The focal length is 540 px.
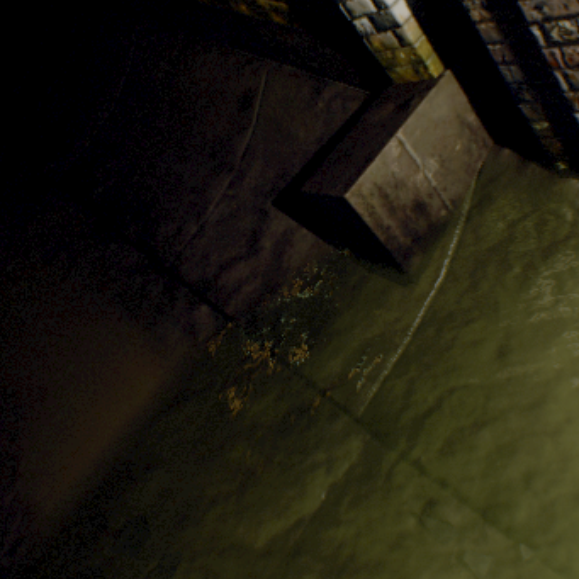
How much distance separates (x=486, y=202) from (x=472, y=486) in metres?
1.16

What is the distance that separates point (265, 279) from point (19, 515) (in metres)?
1.76

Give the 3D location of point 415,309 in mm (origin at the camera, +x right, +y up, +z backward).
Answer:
(557, -75, -2533)

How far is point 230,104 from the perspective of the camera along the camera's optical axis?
332 cm

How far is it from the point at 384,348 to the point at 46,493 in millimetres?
1895

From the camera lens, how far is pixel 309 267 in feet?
9.23

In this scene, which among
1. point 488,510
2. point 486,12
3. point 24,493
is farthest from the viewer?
point 24,493

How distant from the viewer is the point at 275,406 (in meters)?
2.70

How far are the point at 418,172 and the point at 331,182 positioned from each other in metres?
0.36

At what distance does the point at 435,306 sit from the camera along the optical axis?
248 cm

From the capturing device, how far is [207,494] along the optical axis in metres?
2.61

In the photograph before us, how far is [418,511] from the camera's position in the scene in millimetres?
2171

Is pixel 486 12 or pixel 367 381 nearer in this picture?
pixel 486 12

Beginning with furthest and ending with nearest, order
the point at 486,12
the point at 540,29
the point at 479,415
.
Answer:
the point at 479,415 > the point at 486,12 > the point at 540,29

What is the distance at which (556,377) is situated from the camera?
197 centimetres

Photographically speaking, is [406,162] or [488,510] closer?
[488,510]

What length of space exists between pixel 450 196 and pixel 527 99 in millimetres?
557

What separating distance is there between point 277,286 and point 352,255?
1.37ft

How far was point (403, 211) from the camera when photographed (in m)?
2.26

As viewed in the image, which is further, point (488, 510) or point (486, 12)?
point (488, 510)

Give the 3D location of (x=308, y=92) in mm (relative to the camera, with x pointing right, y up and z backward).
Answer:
(101, 1129, -2994)

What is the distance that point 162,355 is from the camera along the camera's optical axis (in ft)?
9.91

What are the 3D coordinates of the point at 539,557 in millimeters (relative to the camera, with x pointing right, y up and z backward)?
(758, -809, -1850)
